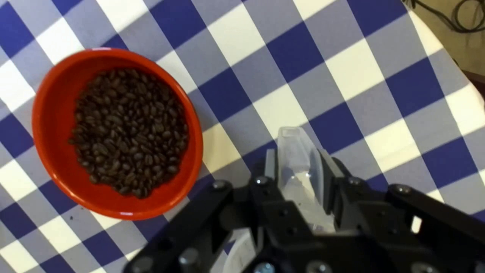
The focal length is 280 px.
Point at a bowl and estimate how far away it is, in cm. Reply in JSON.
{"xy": [60, 132], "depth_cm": 29.4}
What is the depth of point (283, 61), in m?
0.282
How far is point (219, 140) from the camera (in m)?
0.313
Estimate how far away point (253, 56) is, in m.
0.284
